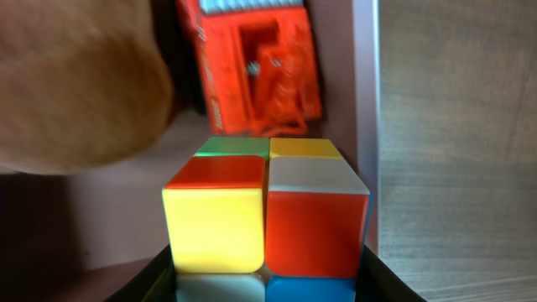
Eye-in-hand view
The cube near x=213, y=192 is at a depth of 0.07m.
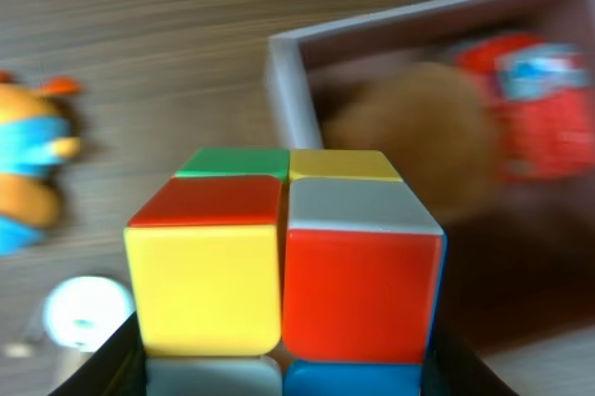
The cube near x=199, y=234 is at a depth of 0.06m.
